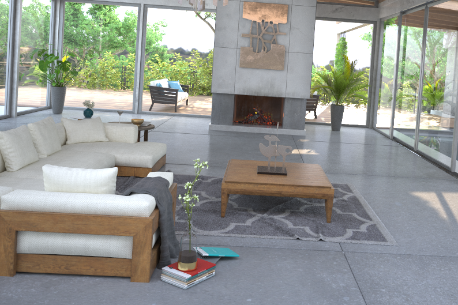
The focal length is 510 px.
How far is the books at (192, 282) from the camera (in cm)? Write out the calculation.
Opposite edges: (160, 277), (214, 274)
Real size ~ 36.2 cm
Size in the image = sqrt((214 - 160)**2 + (277 - 274)**2) = 54 px
Distance = focal length * real size / size in the image = 510 * 36.2 / 54 = 341.9 cm
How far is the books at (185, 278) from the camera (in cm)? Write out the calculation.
Opposite edges: (161, 272), (214, 273)
Real size ~ 35.2 cm
Size in the image = sqrt((214 - 161)**2 + (273 - 272)**2) = 53 px
Distance = focal length * real size / size in the image = 510 * 35.2 / 53 = 338.7 cm
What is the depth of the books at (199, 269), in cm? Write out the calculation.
Opposite edges: (163, 271), (215, 264)
Real size ~ 34.9 cm
Size in the image = sqrt((215 - 163)**2 + (271 - 264)**2) = 52 px
Distance = focal length * real size / size in the image = 510 * 34.9 / 52 = 342.3 cm
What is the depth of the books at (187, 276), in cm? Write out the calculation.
Opposite edges: (162, 271), (214, 272)
Real size ~ 34.9 cm
Size in the image = sqrt((214 - 162)**2 + (272 - 271)**2) = 52 px
Distance = focal length * real size / size in the image = 510 * 34.9 / 52 = 342.3 cm
